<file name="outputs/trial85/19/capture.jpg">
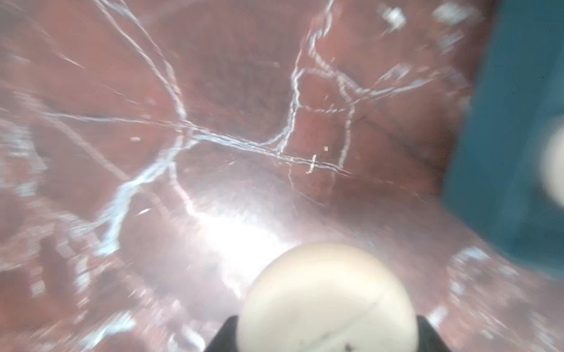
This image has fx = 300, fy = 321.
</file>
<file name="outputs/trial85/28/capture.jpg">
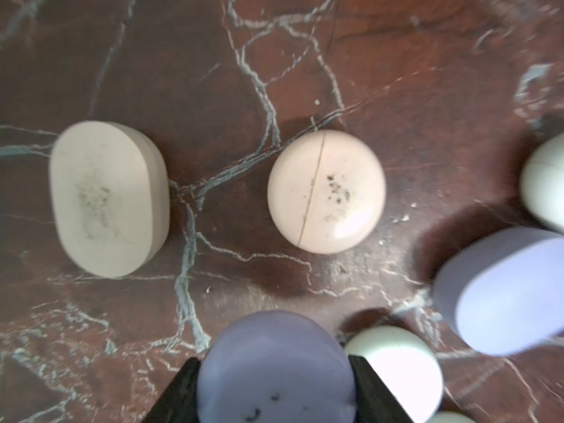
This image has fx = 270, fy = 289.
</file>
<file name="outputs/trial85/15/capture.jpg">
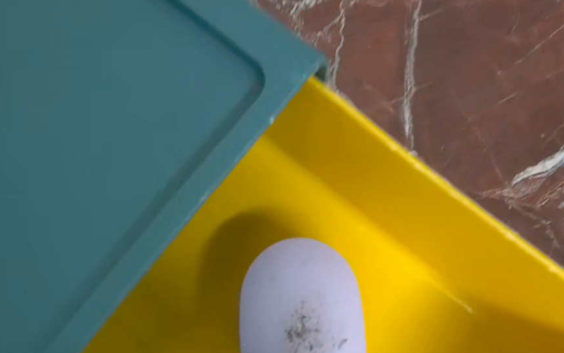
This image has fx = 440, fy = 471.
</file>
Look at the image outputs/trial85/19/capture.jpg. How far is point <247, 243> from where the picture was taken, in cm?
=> 16.8
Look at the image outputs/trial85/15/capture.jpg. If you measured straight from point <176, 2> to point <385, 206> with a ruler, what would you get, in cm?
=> 8.6
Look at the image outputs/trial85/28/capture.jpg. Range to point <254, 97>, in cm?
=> 12.1
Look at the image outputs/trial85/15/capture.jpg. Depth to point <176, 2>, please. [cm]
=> 11.9
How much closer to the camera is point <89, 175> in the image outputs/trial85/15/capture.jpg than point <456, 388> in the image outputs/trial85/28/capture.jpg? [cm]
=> 4.4
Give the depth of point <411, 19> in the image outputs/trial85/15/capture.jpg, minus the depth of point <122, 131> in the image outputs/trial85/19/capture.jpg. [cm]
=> 21.3
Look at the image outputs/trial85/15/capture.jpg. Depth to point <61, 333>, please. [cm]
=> 9.3
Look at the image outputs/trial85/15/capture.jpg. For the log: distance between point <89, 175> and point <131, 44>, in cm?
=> 3.4
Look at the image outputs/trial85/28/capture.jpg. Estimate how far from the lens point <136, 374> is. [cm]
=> 14.8
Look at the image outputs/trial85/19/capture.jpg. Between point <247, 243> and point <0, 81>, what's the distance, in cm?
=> 15.1
